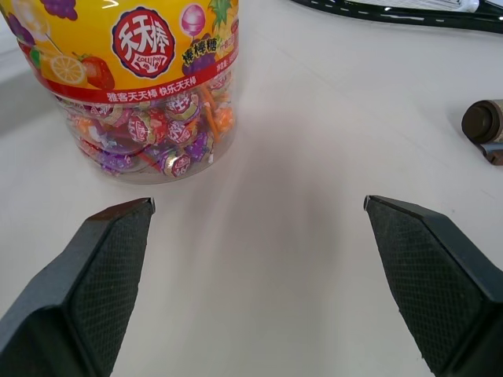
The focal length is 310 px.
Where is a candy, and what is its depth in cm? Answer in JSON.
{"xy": [147, 126], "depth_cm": 20.0}
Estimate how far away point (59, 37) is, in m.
0.149
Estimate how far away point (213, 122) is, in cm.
22.4
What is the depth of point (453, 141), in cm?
25.5
